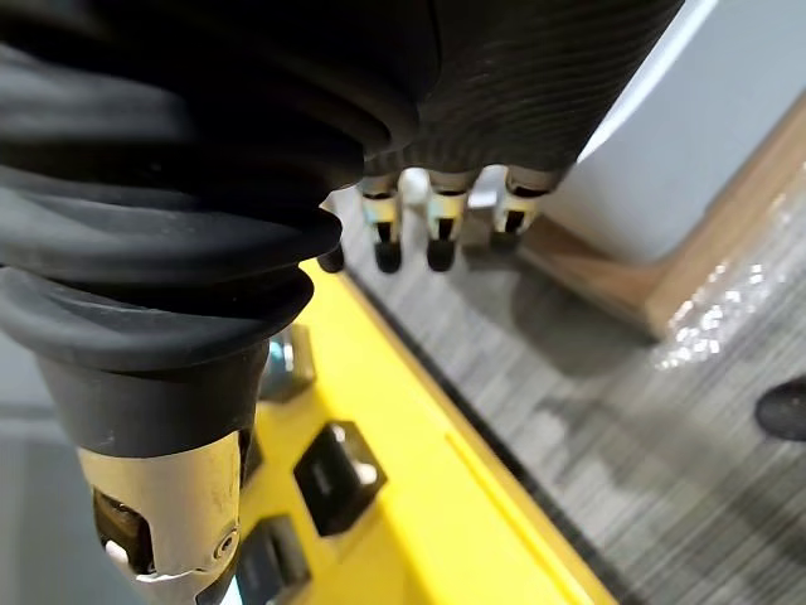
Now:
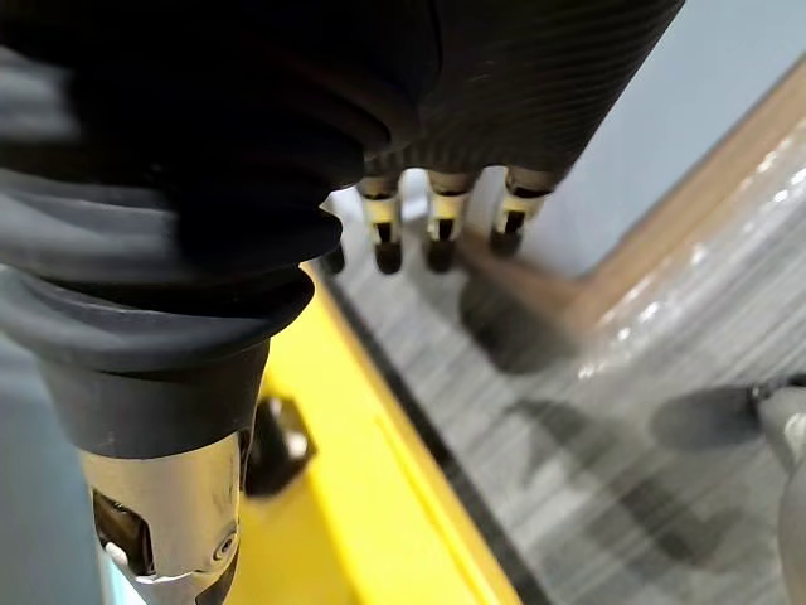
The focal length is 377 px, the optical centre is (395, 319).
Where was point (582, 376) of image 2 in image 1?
[667, 369]
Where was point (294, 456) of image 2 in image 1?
[364, 487]
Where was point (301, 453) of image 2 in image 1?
[372, 482]
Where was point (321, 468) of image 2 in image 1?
[393, 496]
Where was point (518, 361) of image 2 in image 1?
[584, 362]
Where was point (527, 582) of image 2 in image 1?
[629, 603]
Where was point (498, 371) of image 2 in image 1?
[563, 374]
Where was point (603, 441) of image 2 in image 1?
[700, 440]
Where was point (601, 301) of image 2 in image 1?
[678, 286]
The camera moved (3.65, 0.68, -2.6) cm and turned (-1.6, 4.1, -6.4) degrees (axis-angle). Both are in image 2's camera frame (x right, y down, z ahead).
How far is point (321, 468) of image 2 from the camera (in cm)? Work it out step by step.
Same point in image 1: (393, 496)
Lens distortion: small
Without the rotation = (393, 496) rotated by (1.6, -4.1, 6.4) degrees = (347, 481)
Shift in x = 347 - 321 = 26 px
Pixels from centre = 347 - 395 = -48 px
Depth = (focal length * move right - pixels from centre * move ahead) / shift = (377 * 3.65 - (-48) * (-2.6)) / 26 = (1376.05 - 124.8) / 26 = 1251.25 / 26 = 48.1 cm
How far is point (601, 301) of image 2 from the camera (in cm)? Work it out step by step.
Same point in image 1: (678, 286)
Lens distortion: small
Without the rotation = (678, 286) rotated by (1.6, -4.1, 6.4) degrees = (641, 306)
Shift in x = 641 - 601 = 40 px
Pixels from centre = 641 - 395 = 246 px
Depth = (focal length * move right - pixels from centre * move ahead) / shift = (377 * 3.65 - 246 * (-2.6)) / 40 = (1376.05 - (-639.6)) / 40 = 2015.65 / 40 = 50.4 cm
